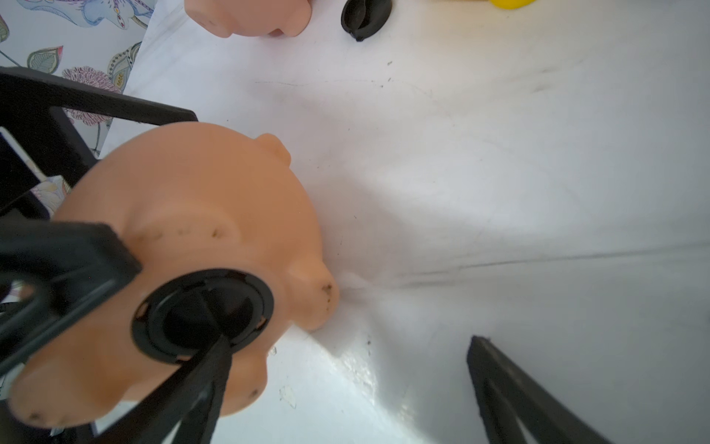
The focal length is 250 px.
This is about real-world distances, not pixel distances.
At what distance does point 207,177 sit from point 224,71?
22.9 centimetres

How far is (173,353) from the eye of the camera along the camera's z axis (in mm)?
82

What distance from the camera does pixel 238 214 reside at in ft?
0.256

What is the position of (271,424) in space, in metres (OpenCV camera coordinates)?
(-0.043, 0.114, 0.144)

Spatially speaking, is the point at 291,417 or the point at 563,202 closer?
the point at 563,202

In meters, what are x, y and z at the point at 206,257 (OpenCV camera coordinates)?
(-0.041, 0.012, 0.073)

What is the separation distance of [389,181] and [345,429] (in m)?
0.118

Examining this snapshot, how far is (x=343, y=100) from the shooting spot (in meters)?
0.162

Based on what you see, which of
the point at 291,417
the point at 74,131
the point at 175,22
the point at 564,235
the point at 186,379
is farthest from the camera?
the point at 175,22

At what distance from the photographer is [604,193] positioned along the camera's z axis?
90 mm

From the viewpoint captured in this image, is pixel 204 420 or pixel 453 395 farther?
pixel 453 395

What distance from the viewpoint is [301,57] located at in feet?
0.636

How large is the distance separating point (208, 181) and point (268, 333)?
0.059 metres

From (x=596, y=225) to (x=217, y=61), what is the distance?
12.83 inches

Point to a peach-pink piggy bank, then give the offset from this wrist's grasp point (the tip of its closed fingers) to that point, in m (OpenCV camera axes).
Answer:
(200,200), offset (-0.043, -0.054, -0.023)

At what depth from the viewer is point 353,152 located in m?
0.150

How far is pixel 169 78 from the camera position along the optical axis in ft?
1.073

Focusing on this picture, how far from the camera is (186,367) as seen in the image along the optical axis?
77 millimetres
